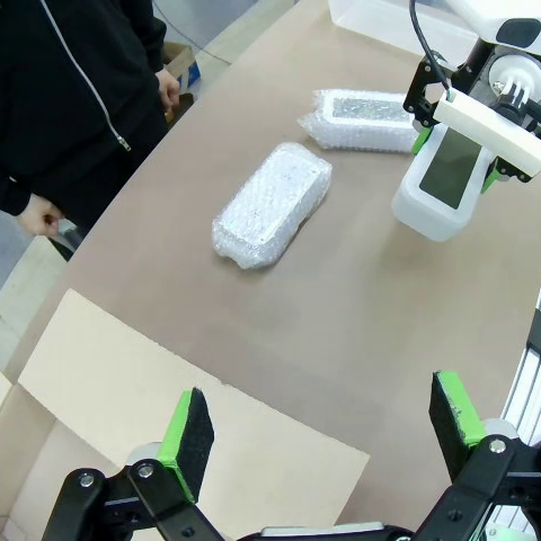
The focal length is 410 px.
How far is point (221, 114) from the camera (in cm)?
61.5
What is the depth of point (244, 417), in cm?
33.2
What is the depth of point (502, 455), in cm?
8.7
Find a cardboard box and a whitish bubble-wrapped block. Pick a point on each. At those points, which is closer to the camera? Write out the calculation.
Cardboard box: at (94, 397), depth: about 34.2 cm
Whitish bubble-wrapped block: at (254, 230), depth: about 46.9 cm
Comparison: 34.2 < 46.9
Closer to the camera: cardboard box
